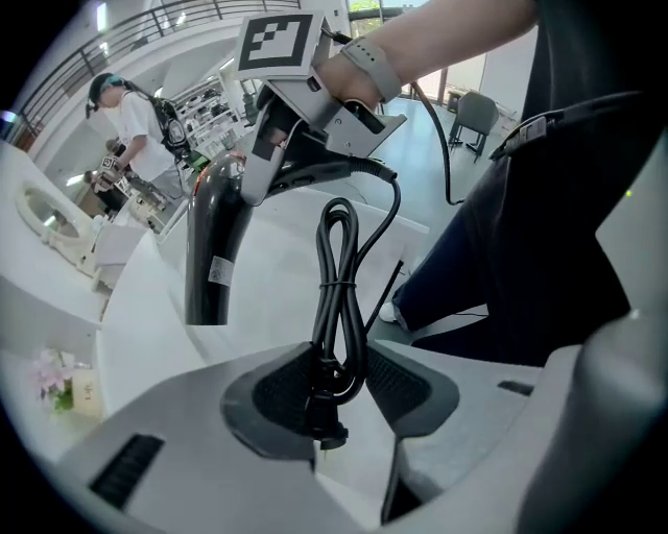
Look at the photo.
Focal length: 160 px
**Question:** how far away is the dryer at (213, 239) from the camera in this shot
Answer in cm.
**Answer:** 14.4 centimetres from the camera.

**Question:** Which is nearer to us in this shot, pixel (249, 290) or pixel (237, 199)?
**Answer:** That's pixel (237, 199).

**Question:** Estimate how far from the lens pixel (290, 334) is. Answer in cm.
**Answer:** Approximately 24.7 centimetres.

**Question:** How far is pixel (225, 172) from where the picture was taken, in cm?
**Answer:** 14.5 centimetres or so.

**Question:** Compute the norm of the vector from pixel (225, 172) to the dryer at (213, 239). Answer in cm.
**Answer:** Close to 8.0 centimetres.

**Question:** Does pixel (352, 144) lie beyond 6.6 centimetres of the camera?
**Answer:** Yep.

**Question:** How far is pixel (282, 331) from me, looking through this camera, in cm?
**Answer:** 25.1 centimetres from the camera.

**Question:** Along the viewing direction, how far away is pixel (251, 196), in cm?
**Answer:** That's 15.0 centimetres.

